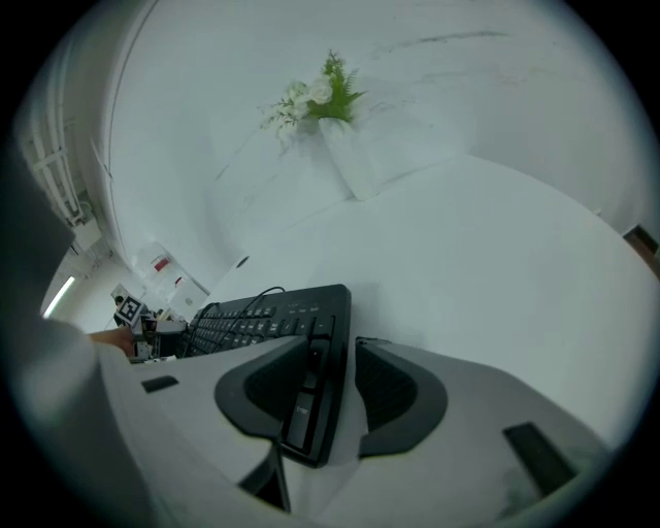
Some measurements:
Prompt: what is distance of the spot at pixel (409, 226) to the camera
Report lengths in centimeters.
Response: Maybe 20.9cm.

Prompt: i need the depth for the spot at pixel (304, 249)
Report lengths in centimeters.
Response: 34.1cm from the camera.

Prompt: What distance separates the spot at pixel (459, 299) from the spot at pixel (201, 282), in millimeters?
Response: Around 1573mm.

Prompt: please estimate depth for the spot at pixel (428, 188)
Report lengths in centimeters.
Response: Approximately 25.3cm.

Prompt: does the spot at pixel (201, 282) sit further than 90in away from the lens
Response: Nope

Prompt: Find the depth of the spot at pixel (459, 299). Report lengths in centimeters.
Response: 11.1cm, roughly.

